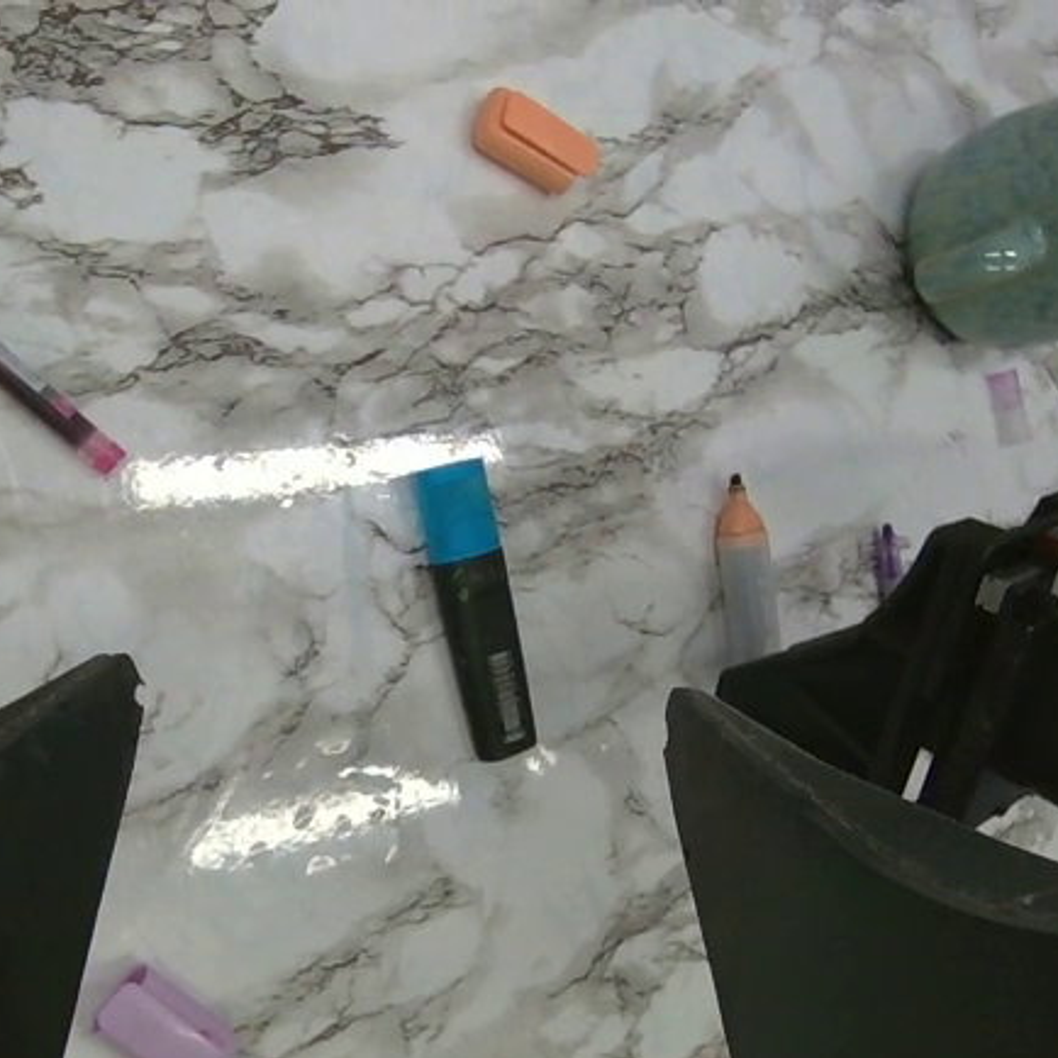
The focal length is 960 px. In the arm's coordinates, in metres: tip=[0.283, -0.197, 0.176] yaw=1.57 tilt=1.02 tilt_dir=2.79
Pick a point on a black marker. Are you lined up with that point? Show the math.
Black marker: at (469, 574)
Going straight down, the gripper lands at: (159, 683)
Offset right in the image: about 0.099 m
Offset up in the image: about 0.036 m
Image right, in the arm's axes = (cos(yaw), sin(yaw)) = (cos(1.57), sin(1.57)) = (0.001, 1.000)
Image up, in the arm's axes = (-sin(yaw), cos(yaw)) = (-1.000, 0.001)
Move = offset right * image right + offset up * image up = 0.099 * (0.001, 1.000) + 0.036 * (-1.000, 0.001) = (-0.036, 0.099) m
Target = tip + move = (0.283, -0.197) + (-0.036, 0.099) = (0.247, -0.098) m
Distance to move = sqrt((-0.036)^2 + 0.099^2) = 0.105 m
Lined up (within 0.02 m)? 0.105 >= 0.02, so no
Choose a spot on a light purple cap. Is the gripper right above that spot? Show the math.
Light purple cap: at (154, 1022)
Going straight down, the gripper lands at: (159, 683)
Offset right in the image: about -0.003 m
Offset up in the image: about -0.099 m
Image right, in the arm's axes = (cos(yaw), sin(yaw)) = (cos(1.57), sin(1.57)) = (0.001, 1.000)
Image up, in the arm's axes = (-sin(yaw), cos(yaw)) = (-1.000, 0.001)
Move = offset right * image right + offset up * image up = -0.003 * (0.001, 1.000) + (-0.099) * (-1.000, 0.001) = (0.099, -0.003) m
Target = tip + move = (0.283, -0.197) + (0.099, -0.003) = (0.382, -0.200) m
Distance to move = sqrt(0.099^2 + (-0.003)^2) = 0.099 m
Lined up (within 0.02 m)? 0.099 >= 0.02, so no
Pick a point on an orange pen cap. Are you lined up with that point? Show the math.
Orange pen cap: at (518, 132)
Going straight down, the gripper lands at: (159, 683)
Offset right in the image: about 0.116 m
Offset up in the image: about 0.192 m
Image right, in the arm's axes = (cos(yaw), sin(yaw)) = (cos(1.57), sin(1.57)) = (0.001, 1.000)
Image up, in the arm's axes = (-sin(yaw), cos(yaw)) = (-1.000, 0.001)
Move = offset right * image right + offset up * image up = 0.116 * (0.001, 1.000) + 0.192 * (-1.000, 0.001) = (-0.192, 0.116) m
Target = tip + move = (0.283, -0.197) + (-0.192, 0.116) = (0.091, -0.081) m
Distance to move = sqrt((-0.192)^2 + 0.116^2) = 0.224 m
Lined up (within 0.02 m)? 0.224 >= 0.02, so no
